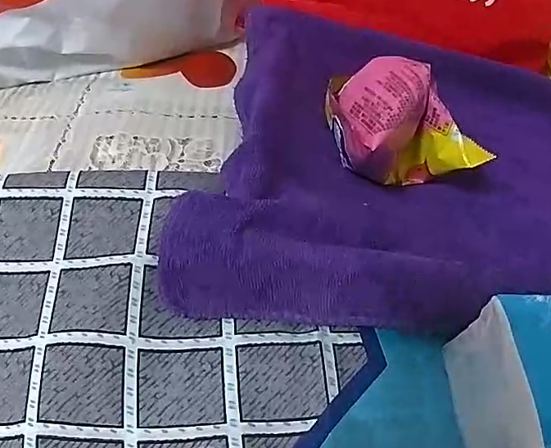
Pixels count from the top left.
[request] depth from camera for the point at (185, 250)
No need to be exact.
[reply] roughly 200 millimeters
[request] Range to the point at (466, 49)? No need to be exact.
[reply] roughly 342 millimeters
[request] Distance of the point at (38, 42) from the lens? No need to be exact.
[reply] roughly 303 millimeters
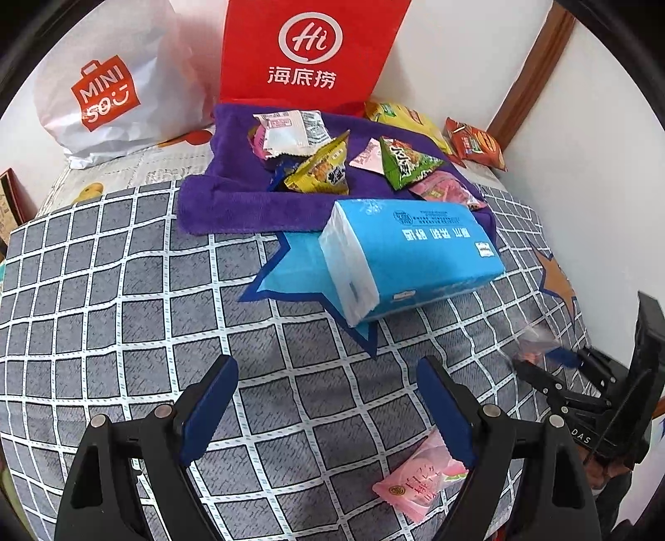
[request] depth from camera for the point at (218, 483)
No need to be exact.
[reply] roughly 116 millimeters
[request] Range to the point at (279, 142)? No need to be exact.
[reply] roughly 188 millimeters
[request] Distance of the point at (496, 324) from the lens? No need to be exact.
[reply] roughly 240 millimeters
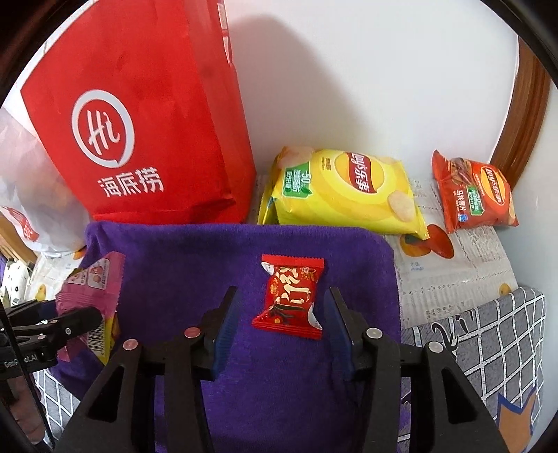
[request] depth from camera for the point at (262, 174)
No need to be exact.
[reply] roughly 290 millimeters
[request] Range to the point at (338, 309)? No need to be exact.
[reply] roughly 90 millimeters
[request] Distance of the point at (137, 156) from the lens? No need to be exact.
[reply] roughly 144 millimeters
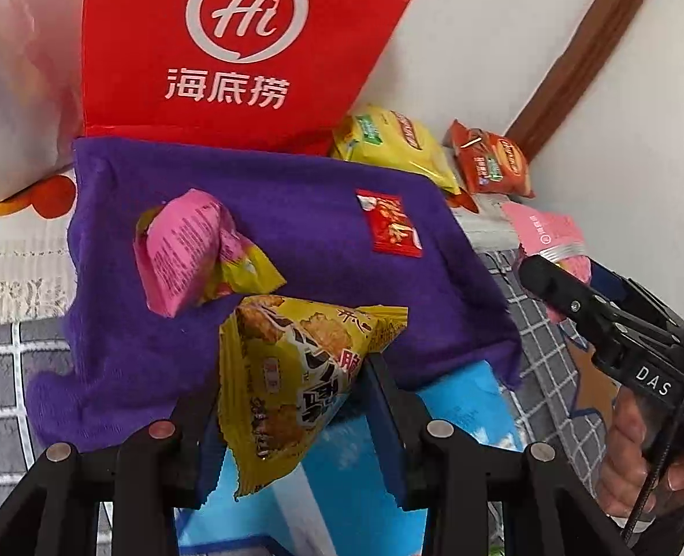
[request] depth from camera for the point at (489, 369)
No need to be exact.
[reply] roughly 229 millimeters
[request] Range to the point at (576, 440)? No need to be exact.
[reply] roughly 307 millimeters
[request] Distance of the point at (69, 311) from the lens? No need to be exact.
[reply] roughly 151 millimeters
